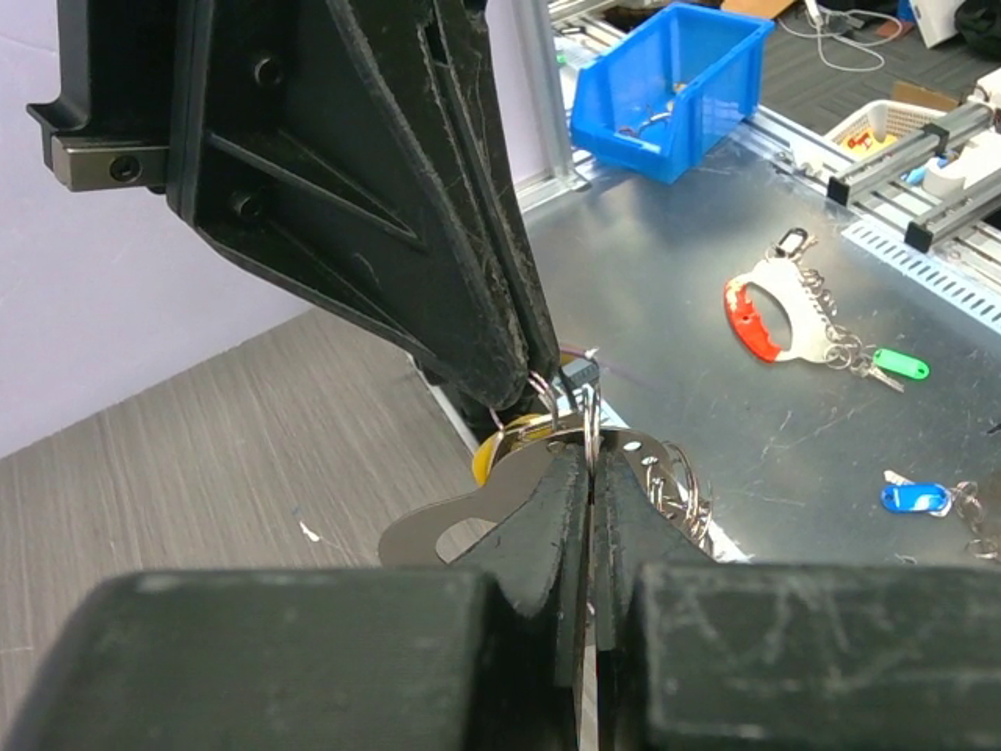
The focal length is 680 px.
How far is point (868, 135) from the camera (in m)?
1.655
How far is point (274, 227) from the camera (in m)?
0.150
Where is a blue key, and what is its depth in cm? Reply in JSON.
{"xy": [909, 499], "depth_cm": 52.4}
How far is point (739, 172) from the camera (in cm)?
83.8
